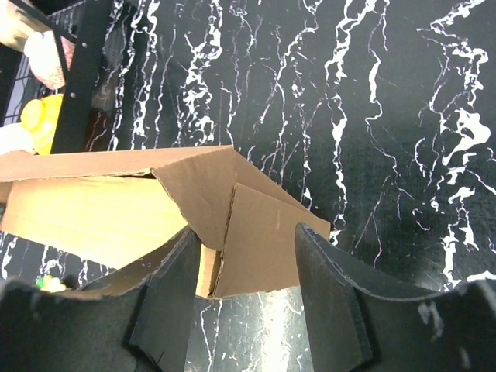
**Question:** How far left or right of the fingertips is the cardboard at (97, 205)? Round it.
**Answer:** left 0.11 m

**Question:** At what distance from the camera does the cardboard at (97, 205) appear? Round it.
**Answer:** 0.22 m

